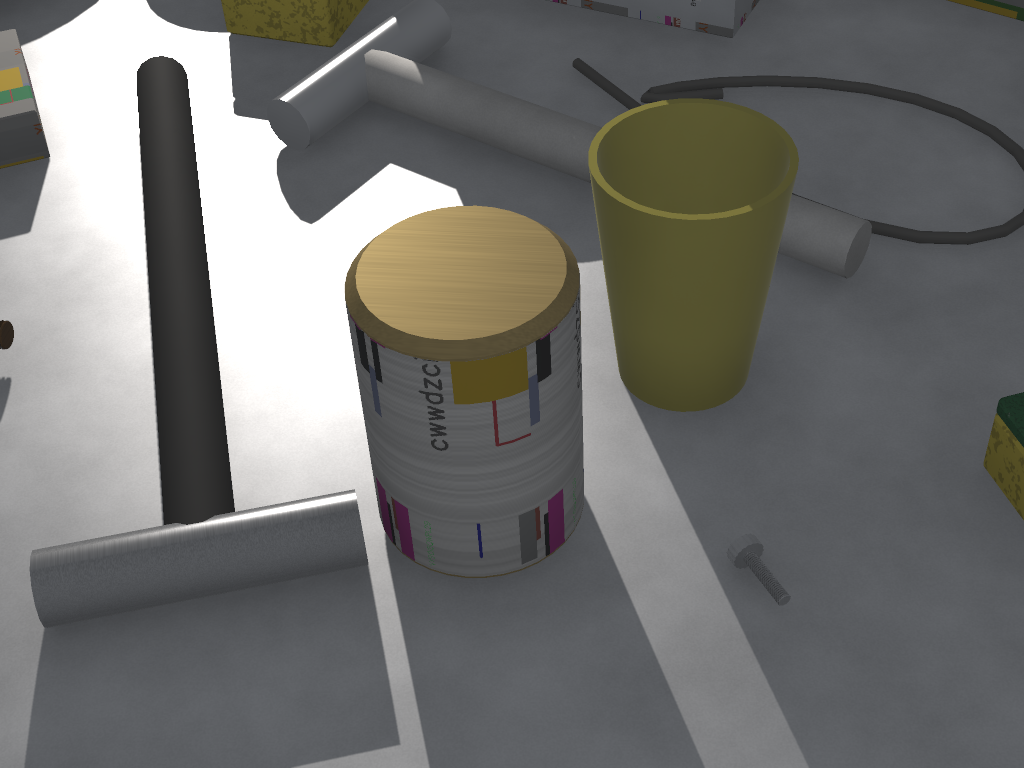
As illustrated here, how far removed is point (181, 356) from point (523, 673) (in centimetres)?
18.6

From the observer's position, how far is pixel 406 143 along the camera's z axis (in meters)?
0.713

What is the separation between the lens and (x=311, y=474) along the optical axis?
559 mm

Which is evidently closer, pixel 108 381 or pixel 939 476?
pixel 939 476

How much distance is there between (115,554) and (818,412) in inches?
10.33

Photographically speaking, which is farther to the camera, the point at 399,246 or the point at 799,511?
the point at 799,511

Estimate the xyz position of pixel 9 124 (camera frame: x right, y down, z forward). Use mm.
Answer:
(-234, -121, 700)

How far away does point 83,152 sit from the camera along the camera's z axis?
720mm

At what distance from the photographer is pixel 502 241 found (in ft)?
1.567

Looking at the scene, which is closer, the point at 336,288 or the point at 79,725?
the point at 79,725

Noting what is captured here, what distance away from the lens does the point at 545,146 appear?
675 millimetres

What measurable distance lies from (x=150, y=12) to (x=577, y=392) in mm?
442

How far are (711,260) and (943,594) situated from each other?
0.137 m

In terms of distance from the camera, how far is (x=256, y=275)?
646mm

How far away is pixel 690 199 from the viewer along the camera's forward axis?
57.2 cm

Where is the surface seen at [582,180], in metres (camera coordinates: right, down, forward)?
(0.032, -0.093, 0.685)

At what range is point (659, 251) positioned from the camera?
1.681 feet

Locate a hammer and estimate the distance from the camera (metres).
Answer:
(188,426), 0.544 metres

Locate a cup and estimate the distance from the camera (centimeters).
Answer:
(689, 262), 51.3 centimeters
